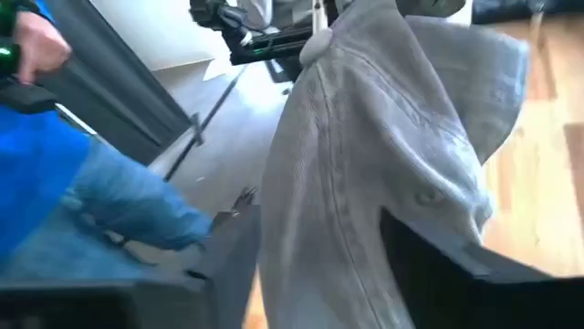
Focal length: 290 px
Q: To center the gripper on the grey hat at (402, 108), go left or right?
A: right
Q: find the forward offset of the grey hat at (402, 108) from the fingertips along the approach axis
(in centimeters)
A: 1.4 cm
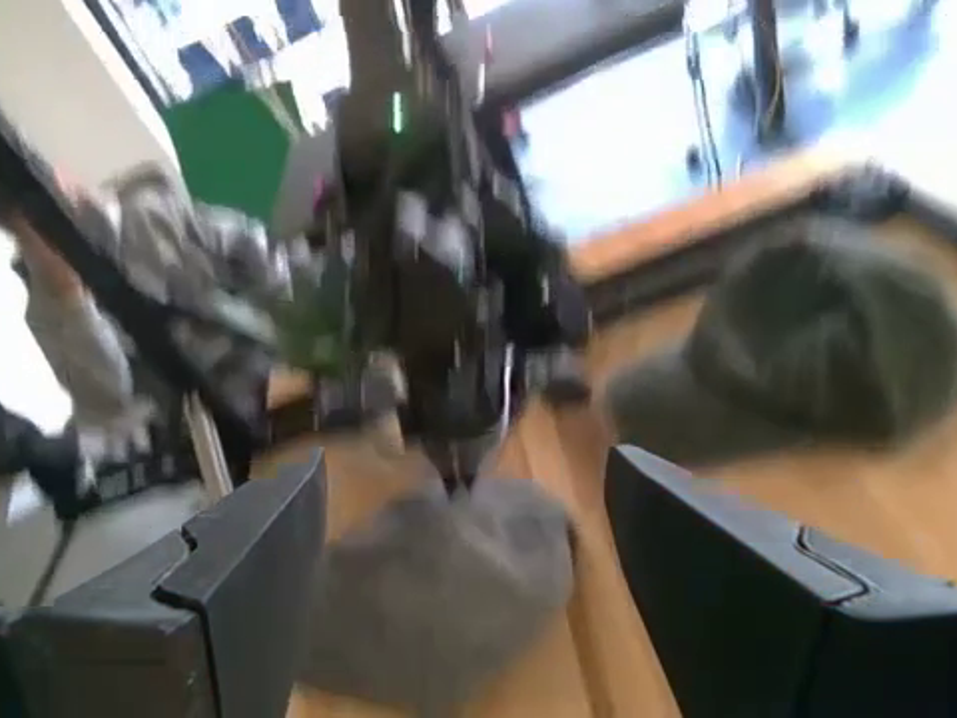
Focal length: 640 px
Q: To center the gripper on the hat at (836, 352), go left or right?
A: right
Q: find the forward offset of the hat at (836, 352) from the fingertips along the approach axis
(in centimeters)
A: 32.1 cm
